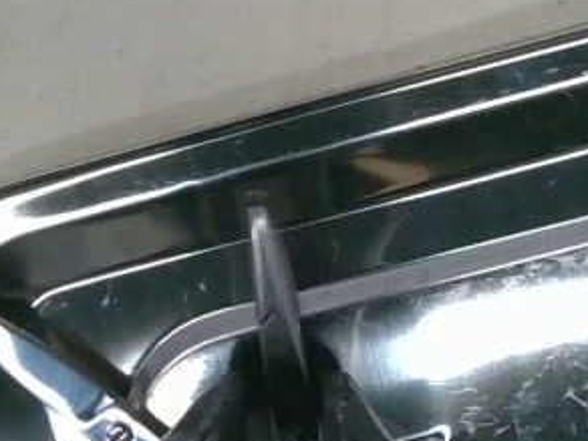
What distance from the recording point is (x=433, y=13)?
13.4cm

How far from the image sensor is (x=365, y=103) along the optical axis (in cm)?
13.4

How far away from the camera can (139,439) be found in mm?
149

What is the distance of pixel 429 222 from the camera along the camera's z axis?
0.464 ft

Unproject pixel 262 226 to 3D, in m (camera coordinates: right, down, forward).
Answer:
(-0.005, 0.001, 0.142)

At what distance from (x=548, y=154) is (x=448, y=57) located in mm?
25

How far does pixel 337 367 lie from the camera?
14.8 cm

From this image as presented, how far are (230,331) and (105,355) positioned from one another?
24mm

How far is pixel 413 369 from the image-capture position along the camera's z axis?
0.148 meters

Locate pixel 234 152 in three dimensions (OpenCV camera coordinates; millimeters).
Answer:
(-10, -12, 137)

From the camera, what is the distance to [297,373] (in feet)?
0.476

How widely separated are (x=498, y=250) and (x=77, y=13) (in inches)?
3.34

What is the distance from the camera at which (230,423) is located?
13.1cm

